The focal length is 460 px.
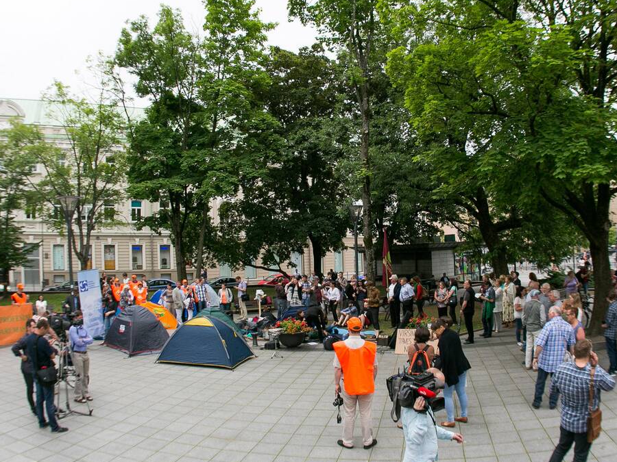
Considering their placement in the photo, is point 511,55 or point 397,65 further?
point 397,65

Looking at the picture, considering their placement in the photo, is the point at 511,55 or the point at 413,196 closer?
the point at 511,55

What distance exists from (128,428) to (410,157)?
16.8 meters

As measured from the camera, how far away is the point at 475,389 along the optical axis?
8975mm

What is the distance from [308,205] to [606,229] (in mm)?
18415

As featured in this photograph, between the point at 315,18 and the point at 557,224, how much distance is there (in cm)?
1468

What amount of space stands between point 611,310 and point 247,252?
22.3 meters

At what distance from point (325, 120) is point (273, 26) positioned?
24.7ft

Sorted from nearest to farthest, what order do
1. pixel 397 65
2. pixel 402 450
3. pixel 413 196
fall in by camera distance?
pixel 402 450 < pixel 397 65 < pixel 413 196

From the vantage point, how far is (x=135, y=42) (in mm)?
25602

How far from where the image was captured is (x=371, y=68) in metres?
22.8

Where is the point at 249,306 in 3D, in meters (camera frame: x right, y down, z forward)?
(-3.04, 3.91, 23.55)

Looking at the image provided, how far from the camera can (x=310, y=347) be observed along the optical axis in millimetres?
13886

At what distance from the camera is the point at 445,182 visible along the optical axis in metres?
19.1

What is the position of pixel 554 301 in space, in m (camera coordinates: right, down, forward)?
(5.51, 1.58, 10.07)

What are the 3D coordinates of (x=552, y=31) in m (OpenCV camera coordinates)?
(5.48, -4.48, 10.01)

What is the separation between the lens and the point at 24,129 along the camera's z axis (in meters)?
29.2

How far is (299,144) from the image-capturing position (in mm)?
26321

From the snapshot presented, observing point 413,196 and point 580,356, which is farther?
point 413,196

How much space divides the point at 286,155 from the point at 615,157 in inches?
727

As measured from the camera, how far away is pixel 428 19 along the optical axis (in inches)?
509

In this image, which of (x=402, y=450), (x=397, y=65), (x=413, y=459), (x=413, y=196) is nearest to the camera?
(x=413, y=459)

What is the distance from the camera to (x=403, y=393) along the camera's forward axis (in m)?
4.53
